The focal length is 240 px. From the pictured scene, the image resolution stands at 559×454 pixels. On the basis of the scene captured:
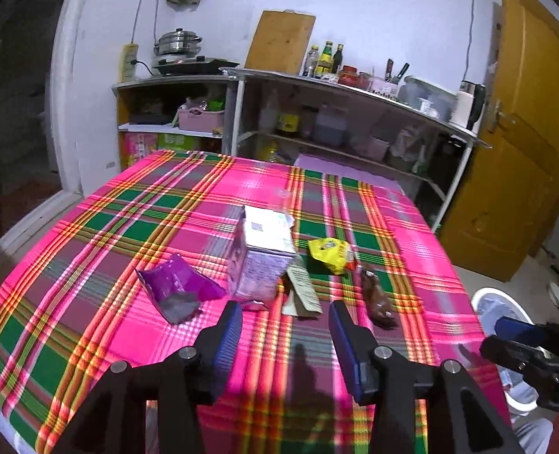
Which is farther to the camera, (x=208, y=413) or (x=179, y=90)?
(x=179, y=90)

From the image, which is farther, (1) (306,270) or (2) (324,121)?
(2) (324,121)

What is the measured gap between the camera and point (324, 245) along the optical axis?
25.1 centimetres

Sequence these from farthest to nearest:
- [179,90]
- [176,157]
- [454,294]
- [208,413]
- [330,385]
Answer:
[179,90] > [176,157] > [454,294] > [330,385] > [208,413]

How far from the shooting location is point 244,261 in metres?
0.16

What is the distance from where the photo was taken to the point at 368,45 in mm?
977

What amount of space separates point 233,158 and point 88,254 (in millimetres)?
346

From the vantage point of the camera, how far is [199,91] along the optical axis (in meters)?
1.00

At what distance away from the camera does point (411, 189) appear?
4.378 feet

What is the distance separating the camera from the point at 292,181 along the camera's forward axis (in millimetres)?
438

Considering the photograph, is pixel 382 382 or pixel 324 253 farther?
pixel 324 253

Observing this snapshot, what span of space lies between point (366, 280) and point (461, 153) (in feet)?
4.20

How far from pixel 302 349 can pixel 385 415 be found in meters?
0.14

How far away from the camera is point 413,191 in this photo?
133.5 cm

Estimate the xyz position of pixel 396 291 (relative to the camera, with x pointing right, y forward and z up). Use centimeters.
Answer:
(13.1, 23.9, -7.1)

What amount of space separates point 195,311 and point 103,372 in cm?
9.8

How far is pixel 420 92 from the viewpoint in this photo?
0.88 m

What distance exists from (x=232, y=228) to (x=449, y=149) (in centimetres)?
132.8

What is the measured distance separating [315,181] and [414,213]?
20.6 centimetres

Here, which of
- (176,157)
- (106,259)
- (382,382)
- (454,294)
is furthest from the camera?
(176,157)

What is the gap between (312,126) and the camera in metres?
1.19

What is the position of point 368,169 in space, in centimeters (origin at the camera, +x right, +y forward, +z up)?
(48.0, 121.6, 31.8)

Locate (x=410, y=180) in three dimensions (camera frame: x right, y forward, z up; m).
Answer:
(0.799, 1.305, 0.300)
